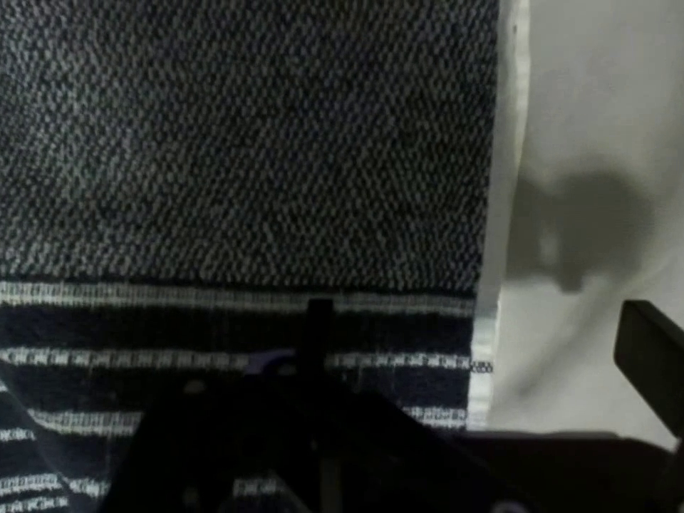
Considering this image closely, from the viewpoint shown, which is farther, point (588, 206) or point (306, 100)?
point (588, 206)

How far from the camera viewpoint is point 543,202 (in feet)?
0.62

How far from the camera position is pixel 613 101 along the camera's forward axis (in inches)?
7.23

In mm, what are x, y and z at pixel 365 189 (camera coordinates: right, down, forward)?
(8, -22, 171)

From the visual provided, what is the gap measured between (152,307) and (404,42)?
0.12 m

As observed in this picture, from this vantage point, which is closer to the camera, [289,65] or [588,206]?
[289,65]

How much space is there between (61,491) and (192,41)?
0.16 metres

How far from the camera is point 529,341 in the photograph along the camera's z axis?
0.20 metres

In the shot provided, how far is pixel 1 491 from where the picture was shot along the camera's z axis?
19.5 centimetres

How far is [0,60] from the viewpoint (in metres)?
0.17

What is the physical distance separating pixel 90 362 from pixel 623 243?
0.630 ft

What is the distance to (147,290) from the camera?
17.2cm

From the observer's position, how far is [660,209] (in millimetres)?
190

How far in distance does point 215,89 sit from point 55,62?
0.157 ft

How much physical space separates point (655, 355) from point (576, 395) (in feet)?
0.25

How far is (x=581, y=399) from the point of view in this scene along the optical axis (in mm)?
203

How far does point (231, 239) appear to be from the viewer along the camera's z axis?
0.17 m

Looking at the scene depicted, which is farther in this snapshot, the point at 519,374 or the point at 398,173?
the point at 519,374

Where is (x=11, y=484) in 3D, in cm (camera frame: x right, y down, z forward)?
(-11.6, 8.1, 19.5)

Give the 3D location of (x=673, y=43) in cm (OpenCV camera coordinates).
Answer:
(11.9, -7.7, 18.0)

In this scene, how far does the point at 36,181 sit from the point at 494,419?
18.1 cm
